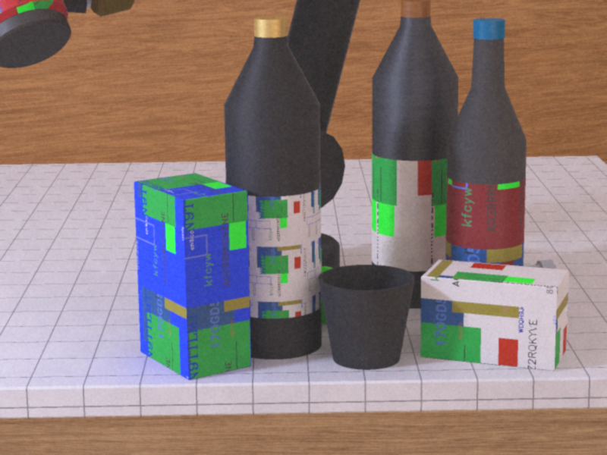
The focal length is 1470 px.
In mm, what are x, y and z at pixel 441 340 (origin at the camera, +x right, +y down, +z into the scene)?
(127, 104, 1358)

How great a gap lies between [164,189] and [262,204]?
0.09 metres

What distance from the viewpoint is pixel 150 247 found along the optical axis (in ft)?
4.40

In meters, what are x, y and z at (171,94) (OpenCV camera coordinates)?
(-0.371, -0.374, 4.137)

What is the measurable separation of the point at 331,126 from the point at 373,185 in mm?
2885

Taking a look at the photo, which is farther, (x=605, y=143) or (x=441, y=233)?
(x=605, y=143)

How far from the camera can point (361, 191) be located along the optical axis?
205.0 cm

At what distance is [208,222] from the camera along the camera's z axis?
129.3 cm

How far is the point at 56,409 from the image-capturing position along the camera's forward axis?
4.293 ft

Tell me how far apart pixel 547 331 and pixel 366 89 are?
3138 mm

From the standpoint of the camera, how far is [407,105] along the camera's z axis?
1.47m

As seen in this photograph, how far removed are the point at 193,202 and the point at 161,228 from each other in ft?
0.17

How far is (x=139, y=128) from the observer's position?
13.504ft

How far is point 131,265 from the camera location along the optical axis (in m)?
1.69

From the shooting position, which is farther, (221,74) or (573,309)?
(221,74)

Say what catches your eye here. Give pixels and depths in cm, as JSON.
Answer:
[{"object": "bottle", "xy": [486, 162], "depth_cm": 138.8}]

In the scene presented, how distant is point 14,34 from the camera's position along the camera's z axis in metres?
1.34
